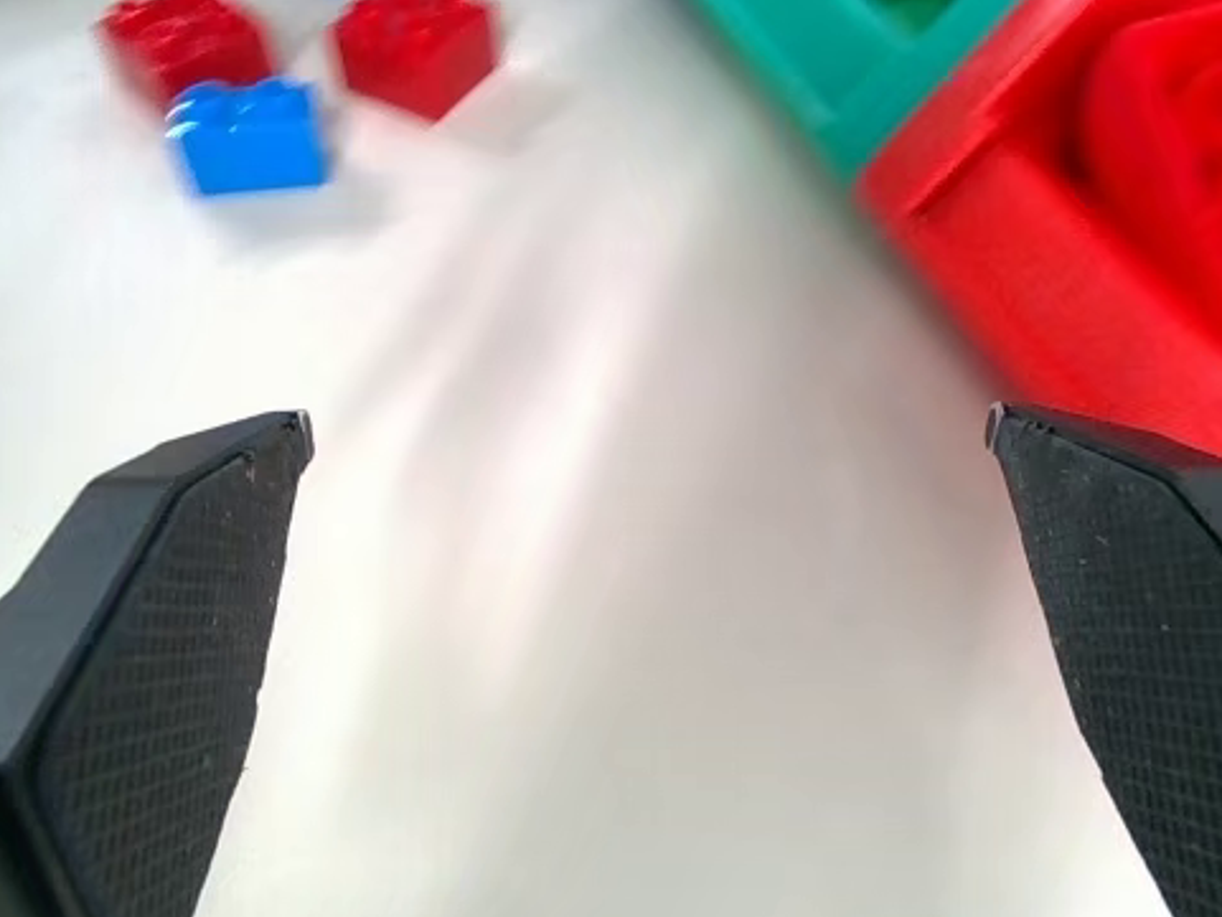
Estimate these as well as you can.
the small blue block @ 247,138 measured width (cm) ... 3
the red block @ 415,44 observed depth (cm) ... 24
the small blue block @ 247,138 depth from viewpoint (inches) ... 9
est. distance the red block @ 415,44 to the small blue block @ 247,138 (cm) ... 5
